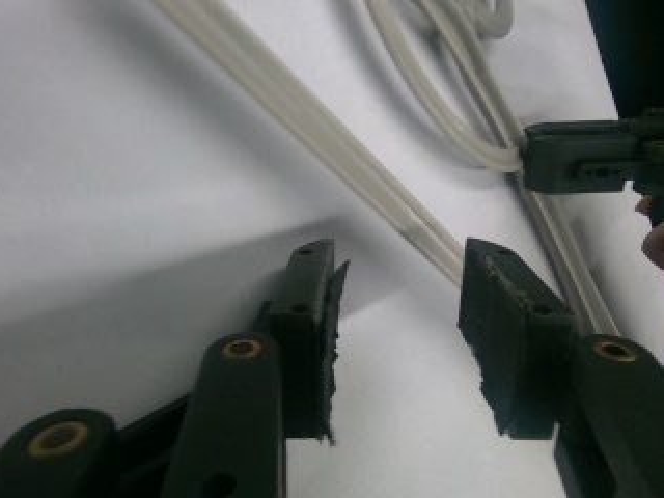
The point at (484,63) is at a depth of 8 inches.
Of the point at (310,212) and the point at (490,46), the lower depth value goes to the point at (310,212).
The z-distance from the camera to the point at (393,426) is 5 inches.
